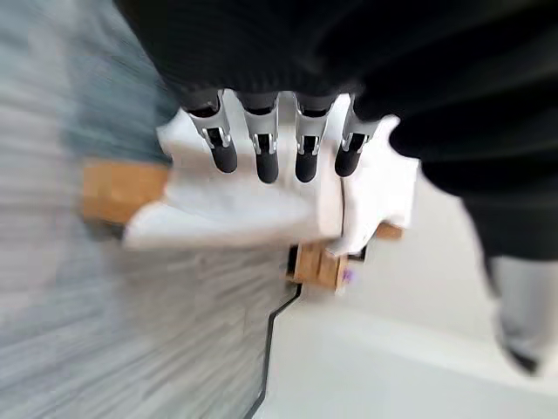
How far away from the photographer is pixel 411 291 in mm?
1735

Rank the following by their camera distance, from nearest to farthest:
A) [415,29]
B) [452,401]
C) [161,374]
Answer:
[415,29], [161,374], [452,401]

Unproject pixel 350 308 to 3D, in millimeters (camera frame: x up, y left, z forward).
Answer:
(-551, -433, 1789)

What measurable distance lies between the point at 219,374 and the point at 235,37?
4.791 ft

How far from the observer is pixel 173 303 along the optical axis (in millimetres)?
897

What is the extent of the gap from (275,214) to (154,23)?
13.35 inches

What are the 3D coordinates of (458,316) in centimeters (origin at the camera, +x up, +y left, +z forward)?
(-55.1, -104.0, 164.0)

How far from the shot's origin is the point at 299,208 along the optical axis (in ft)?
1.28

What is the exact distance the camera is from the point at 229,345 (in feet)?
4.34

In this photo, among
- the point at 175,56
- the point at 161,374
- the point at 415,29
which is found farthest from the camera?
the point at 161,374

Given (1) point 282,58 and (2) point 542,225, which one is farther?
(2) point 542,225

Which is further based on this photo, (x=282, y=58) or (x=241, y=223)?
(x=241, y=223)

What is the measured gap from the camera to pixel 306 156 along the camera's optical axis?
152 millimetres

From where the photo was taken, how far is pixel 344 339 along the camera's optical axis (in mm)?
1485

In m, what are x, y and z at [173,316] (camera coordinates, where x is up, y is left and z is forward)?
(-0.307, 0.371, 0.913)

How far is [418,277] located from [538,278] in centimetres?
177.3

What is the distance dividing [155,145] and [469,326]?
1876 millimetres

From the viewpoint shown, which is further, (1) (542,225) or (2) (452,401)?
(2) (452,401)

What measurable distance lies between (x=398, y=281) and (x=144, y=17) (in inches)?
75.24

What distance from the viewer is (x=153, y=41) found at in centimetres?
6.8

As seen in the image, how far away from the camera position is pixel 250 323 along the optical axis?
59.01 inches

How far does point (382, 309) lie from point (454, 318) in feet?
1.34

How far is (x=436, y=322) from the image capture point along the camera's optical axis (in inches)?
66.23
